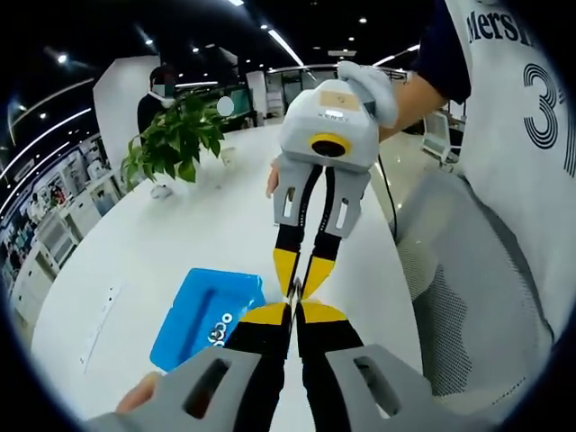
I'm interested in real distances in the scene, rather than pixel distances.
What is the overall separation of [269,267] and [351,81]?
297 millimetres

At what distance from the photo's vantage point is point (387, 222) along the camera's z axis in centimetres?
38.3

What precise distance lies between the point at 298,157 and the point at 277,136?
42.42 inches

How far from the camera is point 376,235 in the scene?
35.5 centimetres

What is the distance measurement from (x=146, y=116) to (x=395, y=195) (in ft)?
8.196

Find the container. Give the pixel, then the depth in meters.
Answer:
(193, 310), 0.245 meters

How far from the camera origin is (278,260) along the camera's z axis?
16.4 cm

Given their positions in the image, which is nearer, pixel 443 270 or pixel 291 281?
pixel 291 281

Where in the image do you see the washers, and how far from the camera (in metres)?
(221, 328), 0.227 metres

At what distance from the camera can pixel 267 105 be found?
5.743 m

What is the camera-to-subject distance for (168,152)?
45.2cm

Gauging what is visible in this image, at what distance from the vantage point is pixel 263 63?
14.822ft

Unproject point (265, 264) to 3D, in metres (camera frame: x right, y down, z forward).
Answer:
(-0.048, 0.083, 0.330)

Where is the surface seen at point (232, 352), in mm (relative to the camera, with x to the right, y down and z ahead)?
(-22, 49, 54)

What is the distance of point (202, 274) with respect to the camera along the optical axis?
0.264m

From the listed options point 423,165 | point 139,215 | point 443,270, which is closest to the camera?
point 443,270

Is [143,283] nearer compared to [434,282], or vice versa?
[434,282]

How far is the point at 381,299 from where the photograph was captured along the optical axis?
0.799ft

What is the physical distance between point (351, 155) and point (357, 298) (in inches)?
8.59
